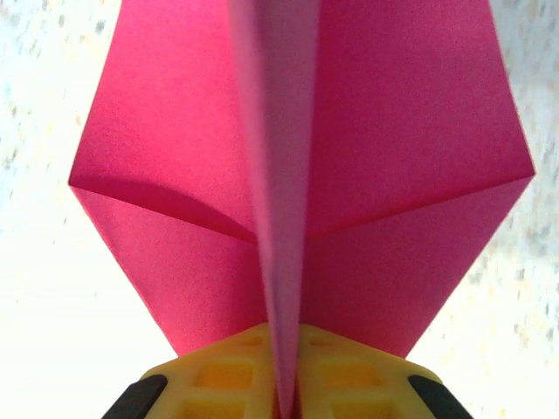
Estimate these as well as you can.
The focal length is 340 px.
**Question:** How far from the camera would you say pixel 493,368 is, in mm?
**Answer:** About 123 millimeters

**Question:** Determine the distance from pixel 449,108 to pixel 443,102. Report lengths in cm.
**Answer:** About 0.2 centimeters

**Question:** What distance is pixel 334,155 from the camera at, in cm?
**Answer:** About 7.6 centimeters

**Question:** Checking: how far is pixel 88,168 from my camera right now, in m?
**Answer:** About 0.077 meters

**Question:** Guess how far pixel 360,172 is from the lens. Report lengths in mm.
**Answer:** About 76 millimeters

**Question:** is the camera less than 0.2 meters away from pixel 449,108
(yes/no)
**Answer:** Yes

